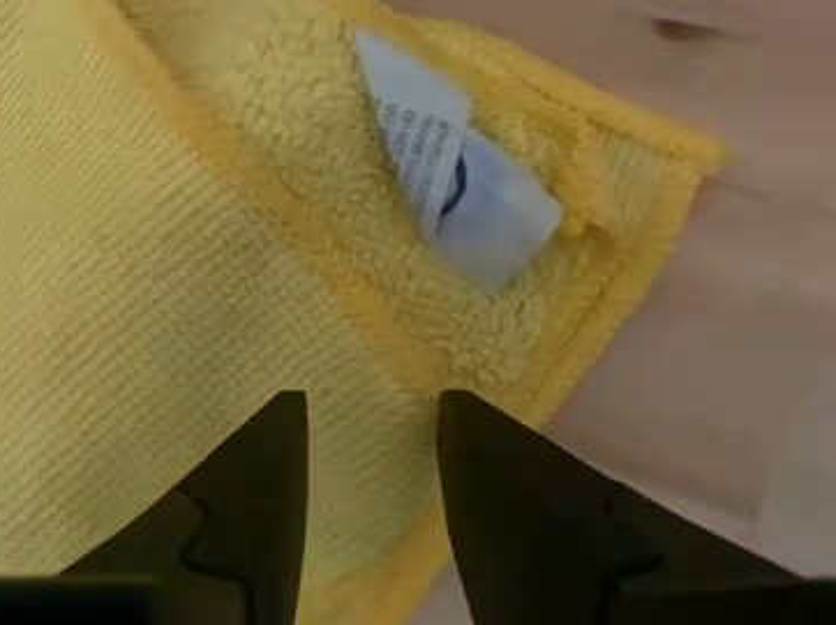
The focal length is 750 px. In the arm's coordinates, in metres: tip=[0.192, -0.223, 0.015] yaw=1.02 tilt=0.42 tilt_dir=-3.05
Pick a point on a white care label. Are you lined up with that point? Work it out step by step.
White care label: pixel (453, 164)
Where the gripper would land: (391, 407)
Gap right in the image ~ 0.010 m
Gap up in the image ~ 0.038 m
Image right, in the arm's axes = (cos(yaw), sin(yaw)) = (cos(1.02), sin(1.02)) = (0.523, 0.852)
Image up, in the arm's axes = (-sin(yaw), cos(yaw)) = (-0.852, 0.523)
Move = gap right * image right + gap up * image up = 0.010 * (0.523, 0.852) + 0.038 * (-0.852, 0.523) = (-0.027, 0.028) m
Target = tip + move = (0.192, -0.223) + (-0.027, 0.028) = (0.165, -0.195) m
Length of the move = sqrt((-0.027)**2 + 0.028**2) = 0.039 m
Lined up (within 0.02 m)? 0.039 >= 0.02, so no
